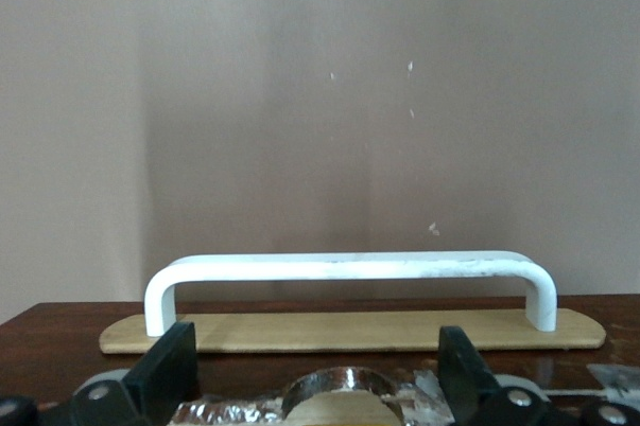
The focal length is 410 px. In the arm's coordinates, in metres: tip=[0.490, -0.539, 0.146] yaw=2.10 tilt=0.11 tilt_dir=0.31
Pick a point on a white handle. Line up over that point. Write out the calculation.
White handle: pixel (350, 268)
Spot straight below the gripper: (334, 232)
Error right in the image ~ 0.014 m
Error up in the image ~ 0.017 m (measured in the arm's xy plane; from this camera angle, the point appears below the landing spot)
Image right, in the arm's axes = (cos(yaw), sin(yaw)) = (cos(2.10), sin(2.10)) = (-0.505, 0.863)
Image up, in the arm's axes = (-sin(yaw), cos(yaw)) = (-0.863, -0.505)
Move = error right * image right + error up * image up = 0.014 * (-0.505, 0.863) + 0.017 * (-0.863, -0.505) = (-0.022, 0.003) m
Target = tip + move = (0.490, -0.539) + (-0.022, 0.003) = (0.468, -0.536) m
Distance to move = sqrt((-0.022)**2 + 0.003**2) = 0.022 m
Lined up before moving (within 0.02 m)? 0.022 >= 0.02, so no
